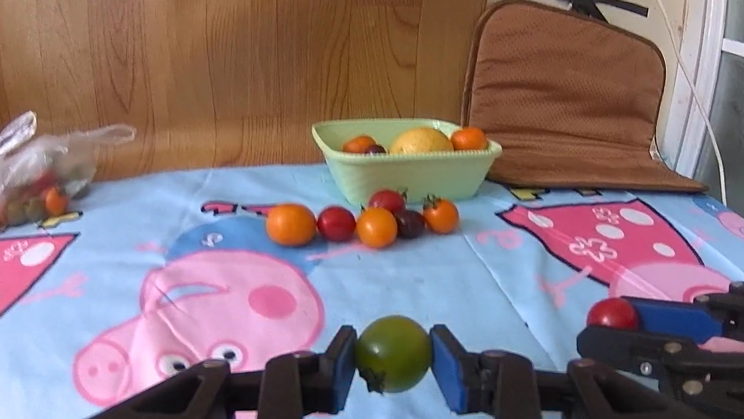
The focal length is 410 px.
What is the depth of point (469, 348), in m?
0.223
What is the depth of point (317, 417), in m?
0.178
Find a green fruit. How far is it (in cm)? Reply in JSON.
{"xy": [393, 351], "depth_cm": 13.6}
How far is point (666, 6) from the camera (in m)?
0.521
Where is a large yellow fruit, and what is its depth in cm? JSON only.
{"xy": [423, 139], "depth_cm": 37.5}
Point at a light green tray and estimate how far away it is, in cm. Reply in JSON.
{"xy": [453, 174], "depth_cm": 37.6}
